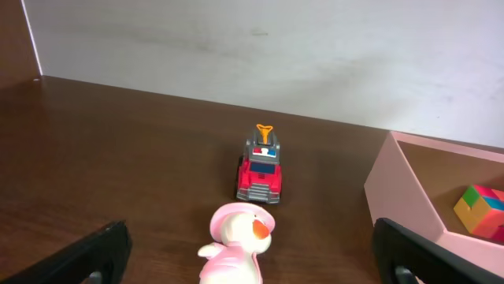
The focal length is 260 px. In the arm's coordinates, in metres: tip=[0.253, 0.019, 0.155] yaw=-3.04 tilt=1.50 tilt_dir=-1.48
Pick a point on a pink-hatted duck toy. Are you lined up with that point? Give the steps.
Pink-hatted duck toy: at (242, 223)
Where the gripper would land if it went straight down: below the picture
Error right in the picture ≈ 0.007 m
Error up in the picture ≈ 0.103 m
Picture right, in the arm's axes = (cos(yaw), sin(yaw)) = (cos(-3.04), sin(-3.04)) = (-0.995, -0.101)
Picture up, in the arm's axes = (-sin(yaw), cos(yaw)) = (0.101, -0.995)
Move = error right × picture right + error up × picture up = 0.007 × (-0.995, -0.101) + 0.103 × (0.101, -0.995) = (0.003, -0.103) m
Target = tip + move = (0.253, 0.019) + (0.003, -0.103) = (0.256, -0.084) m
Length of the move = √(0.003² + (-0.103)²) = 0.103 m
Lined up (within 0.02 m)? 0.103 ≥ 0.02, so no
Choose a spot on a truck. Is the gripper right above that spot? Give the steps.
Truck: at (257, 188)
Where the gripper would land if it went straight down: below the picture
Error right in the picture ≈ 0.027 m
Error up in the picture ≈ 0.182 m
Picture right, in the arm's axes = (cos(yaw), sin(yaw)) = (cos(-3.04), sin(-3.04)) = (-0.995, -0.101)
Picture up, in the arm's axes = (-sin(yaw), cos(yaw)) = (0.101, -0.995)
Move = error right × picture right + error up × picture up = 0.027 × (-0.995, -0.101) + 0.182 × (0.101, -0.995) = (-0.008, -0.184) m
Target = tip + move = (0.253, 0.019) + (-0.008, -0.184) = (0.245, -0.165) m
Length of the move = √((-0.008)² + (-0.184)²) = 0.184 m
Lined up (within 0.02 m)? 0.184 ≥ 0.02, so no
